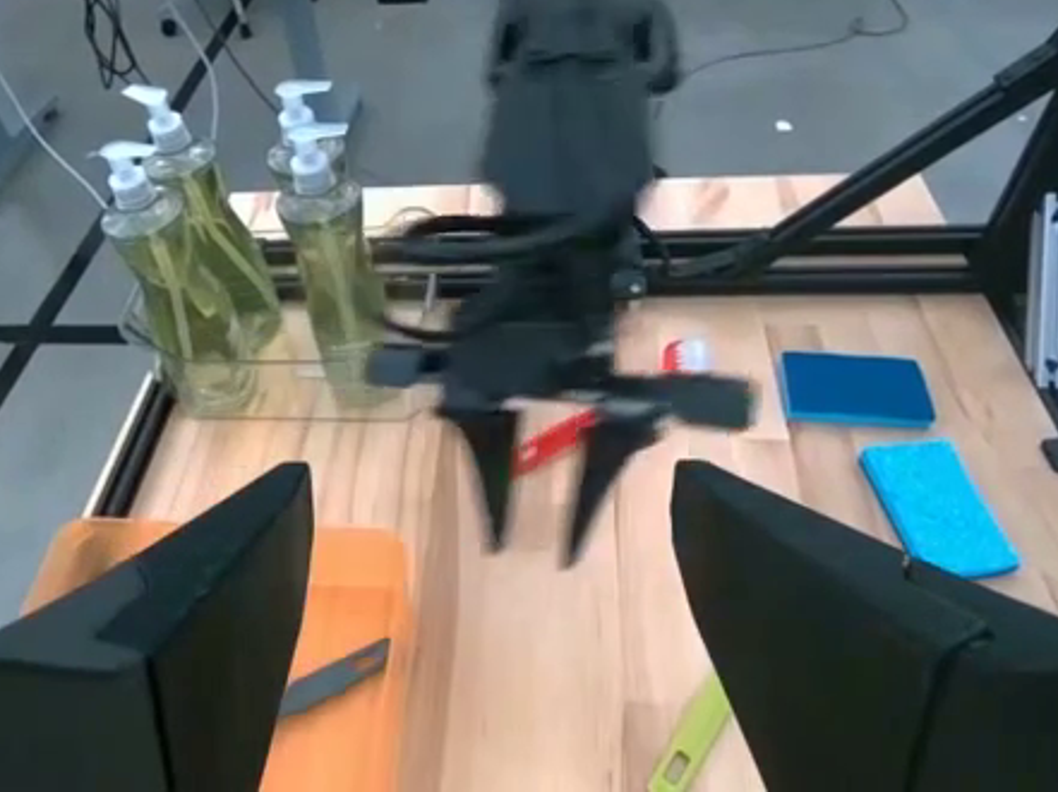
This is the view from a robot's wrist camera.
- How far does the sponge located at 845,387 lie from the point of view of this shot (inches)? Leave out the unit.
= 24.4
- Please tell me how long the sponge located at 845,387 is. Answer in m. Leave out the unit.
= 0.109
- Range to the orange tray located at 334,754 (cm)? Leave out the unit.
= 48.9
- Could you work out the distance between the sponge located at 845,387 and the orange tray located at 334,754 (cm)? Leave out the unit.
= 47.5
